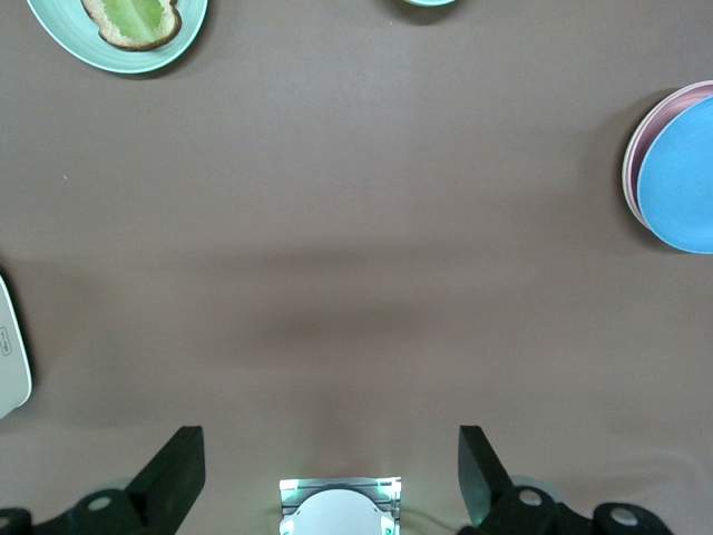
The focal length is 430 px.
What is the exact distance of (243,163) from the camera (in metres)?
0.545

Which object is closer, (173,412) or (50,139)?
(50,139)

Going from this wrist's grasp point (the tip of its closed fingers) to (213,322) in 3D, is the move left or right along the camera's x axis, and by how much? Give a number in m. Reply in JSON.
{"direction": "left", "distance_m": 0.195}

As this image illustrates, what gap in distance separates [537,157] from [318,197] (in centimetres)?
29.1

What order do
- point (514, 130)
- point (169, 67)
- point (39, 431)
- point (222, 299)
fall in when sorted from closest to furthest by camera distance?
1. point (169, 67)
2. point (514, 130)
3. point (222, 299)
4. point (39, 431)

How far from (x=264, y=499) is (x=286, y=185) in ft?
1.649

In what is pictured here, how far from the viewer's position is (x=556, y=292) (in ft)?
2.017

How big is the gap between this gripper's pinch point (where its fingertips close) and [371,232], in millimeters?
429

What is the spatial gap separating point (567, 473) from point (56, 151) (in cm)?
88.3

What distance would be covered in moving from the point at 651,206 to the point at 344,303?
0.434m

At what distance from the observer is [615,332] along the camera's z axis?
638mm

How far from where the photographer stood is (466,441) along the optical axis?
13.7 cm

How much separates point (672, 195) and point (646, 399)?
12.63 inches

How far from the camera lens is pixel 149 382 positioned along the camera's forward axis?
0.626 m

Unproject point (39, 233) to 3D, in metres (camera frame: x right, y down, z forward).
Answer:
(-0.418, -0.051, 0.557)

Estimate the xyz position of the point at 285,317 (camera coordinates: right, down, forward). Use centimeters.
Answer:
(-10.4, 6.3, 60.6)

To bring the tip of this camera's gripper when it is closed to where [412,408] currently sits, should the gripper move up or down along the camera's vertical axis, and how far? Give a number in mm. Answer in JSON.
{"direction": "down", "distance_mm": 145}

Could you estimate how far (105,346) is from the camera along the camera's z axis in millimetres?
607

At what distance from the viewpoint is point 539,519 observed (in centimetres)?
9.6

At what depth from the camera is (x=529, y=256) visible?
1.963 feet

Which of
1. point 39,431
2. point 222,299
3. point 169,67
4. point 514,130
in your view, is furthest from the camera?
point 39,431

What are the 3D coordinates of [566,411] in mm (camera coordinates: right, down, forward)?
(324, 219, 673)

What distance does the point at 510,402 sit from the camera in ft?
2.175

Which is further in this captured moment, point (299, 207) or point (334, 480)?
point (334, 480)

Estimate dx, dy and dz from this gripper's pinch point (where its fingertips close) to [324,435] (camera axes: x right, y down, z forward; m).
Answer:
(-0.044, 0.189, 0.500)

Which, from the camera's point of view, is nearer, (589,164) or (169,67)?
(169,67)

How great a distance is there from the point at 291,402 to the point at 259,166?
1.130 feet
